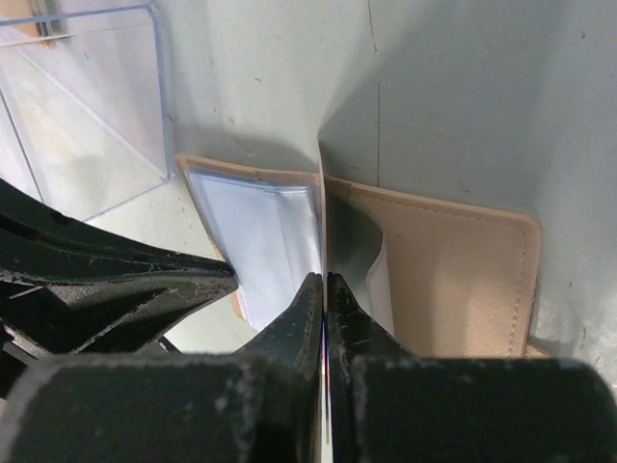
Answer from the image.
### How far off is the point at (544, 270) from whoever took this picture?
0.105 m

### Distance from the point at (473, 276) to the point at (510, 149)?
0.040 m

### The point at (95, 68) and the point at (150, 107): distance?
0.052 m

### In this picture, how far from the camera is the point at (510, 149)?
0.097 m

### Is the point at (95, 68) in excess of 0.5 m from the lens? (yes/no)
no

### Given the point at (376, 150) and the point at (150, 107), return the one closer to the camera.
the point at (376, 150)

